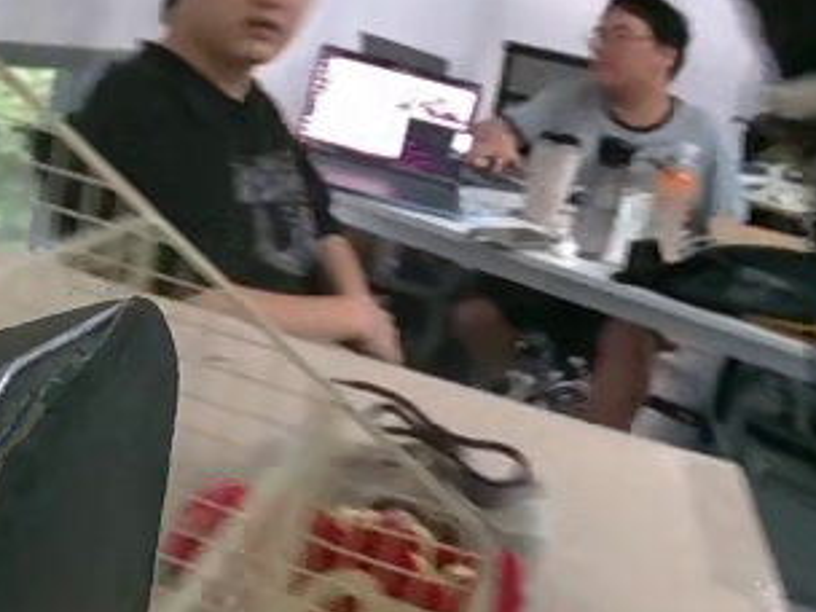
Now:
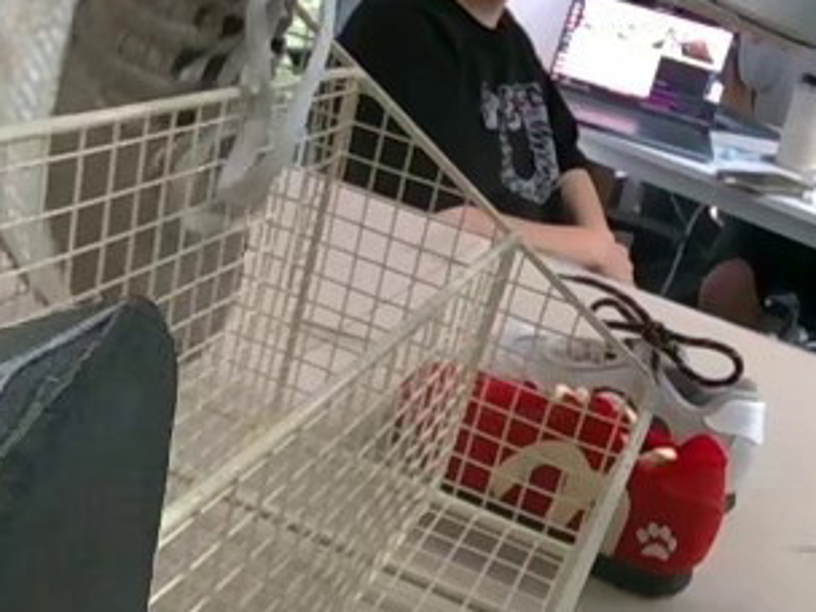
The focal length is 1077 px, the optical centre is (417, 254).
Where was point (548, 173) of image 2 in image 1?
[305, 242]
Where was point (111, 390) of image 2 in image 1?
on the gripper
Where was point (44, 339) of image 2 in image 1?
on the gripper
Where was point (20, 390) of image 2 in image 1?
on the gripper
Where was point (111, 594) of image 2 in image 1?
on the gripper
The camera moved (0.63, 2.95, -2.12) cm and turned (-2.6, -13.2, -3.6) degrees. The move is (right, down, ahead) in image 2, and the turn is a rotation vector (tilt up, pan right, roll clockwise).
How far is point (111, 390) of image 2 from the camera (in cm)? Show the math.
Same point in image 1: it moves with the camera, so can't triangulate
Depth ≈ 8.3 cm
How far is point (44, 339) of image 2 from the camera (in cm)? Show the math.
Same point in image 1: it moves with the camera, so can't triangulate
Depth ≈ 8.0 cm
